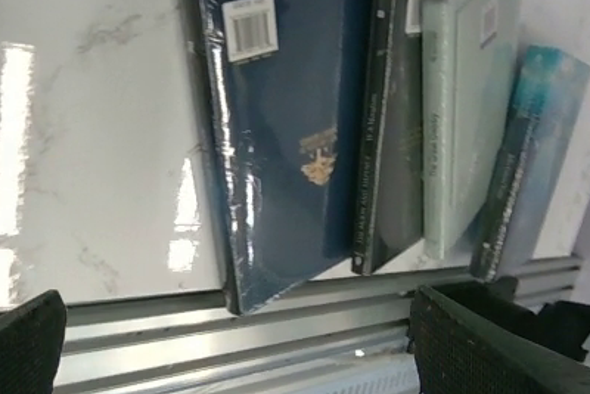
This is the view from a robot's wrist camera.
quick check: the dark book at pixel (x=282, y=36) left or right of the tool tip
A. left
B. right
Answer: B.
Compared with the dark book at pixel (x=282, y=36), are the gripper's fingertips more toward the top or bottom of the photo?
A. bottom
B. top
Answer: A.
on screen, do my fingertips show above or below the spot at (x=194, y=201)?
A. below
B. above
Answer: A.
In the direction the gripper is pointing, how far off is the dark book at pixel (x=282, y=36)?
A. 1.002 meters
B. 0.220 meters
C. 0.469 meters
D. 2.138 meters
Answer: B.
